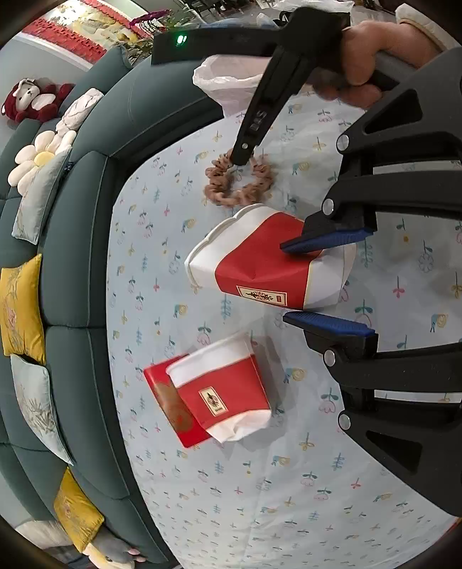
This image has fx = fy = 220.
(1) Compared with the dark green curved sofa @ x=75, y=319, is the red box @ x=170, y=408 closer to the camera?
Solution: Yes
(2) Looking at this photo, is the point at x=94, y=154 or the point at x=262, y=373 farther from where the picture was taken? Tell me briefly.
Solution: Probably the point at x=94, y=154.
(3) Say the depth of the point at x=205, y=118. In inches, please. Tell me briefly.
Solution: Roughly 23.8 in from the viewpoint.
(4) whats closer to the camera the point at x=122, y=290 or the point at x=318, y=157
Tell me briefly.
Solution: The point at x=318, y=157, it seems.
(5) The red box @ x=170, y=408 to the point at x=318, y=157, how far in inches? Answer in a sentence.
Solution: It comes to 11.0 in.
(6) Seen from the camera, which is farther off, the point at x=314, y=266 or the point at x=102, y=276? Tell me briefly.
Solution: The point at x=102, y=276, by depth.
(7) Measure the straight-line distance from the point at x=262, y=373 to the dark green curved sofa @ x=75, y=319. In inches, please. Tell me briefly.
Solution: Close to 25.2 in.
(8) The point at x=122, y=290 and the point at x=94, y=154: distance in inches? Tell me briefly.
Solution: About 30.1 in.
